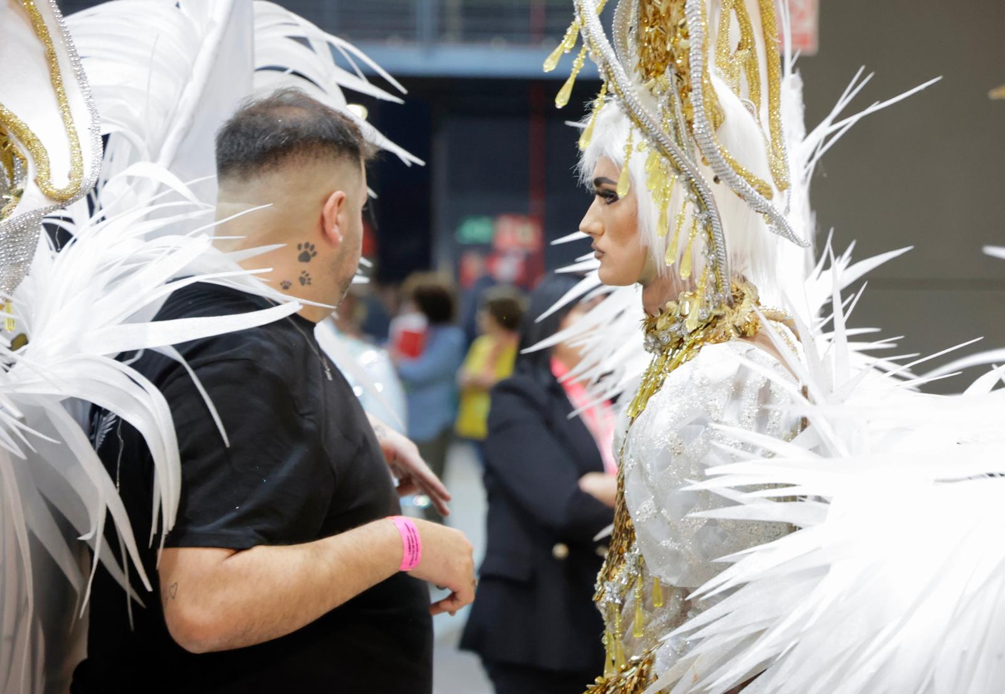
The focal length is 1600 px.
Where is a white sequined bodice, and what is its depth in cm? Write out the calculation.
Position in the image: (684, 461)
Edges: (639, 654), (736, 340)
Apparent size = √((736 − 639)² + (654 − 340)²) = 329 px
True size ≈ 38.5 cm
Depth = focal length × true size / apparent size = 1600 × 38.5 / 329 = 187.2 cm
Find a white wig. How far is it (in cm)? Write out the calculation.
Position in the image: (733, 211)
Edges: (599, 110), (802, 279)
Apparent size = √((802 − 599)² + (279 − 110)²) = 264 px
True size ≈ 33.0 cm
Depth = focal length × true size / apparent size = 1600 × 33.0 / 264 = 200.0 cm
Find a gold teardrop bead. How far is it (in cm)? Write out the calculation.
Position in the image: (676, 236)
Edges: (668, 264), (684, 203)
Apparent size = √((684 − 668)² + (264 − 203)²) = 63 px
True size ≈ 7.7 cm
Depth = focal length × true size / apparent size = 1600 × 7.7 / 63 = 195.6 cm
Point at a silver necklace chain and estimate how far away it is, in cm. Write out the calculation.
Position in the image: (313, 348)
Edges: (287, 315), (331, 379)
Apparent size = √((331 − 287)² + (379 − 315)²) = 78 px
True size ≈ 10.4 cm
Depth = focal length × true size / apparent size = 1600 × 10.4 / 78 = 213.3 cm
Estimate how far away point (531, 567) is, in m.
2.83
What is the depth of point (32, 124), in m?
1.97
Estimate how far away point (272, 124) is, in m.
2.19
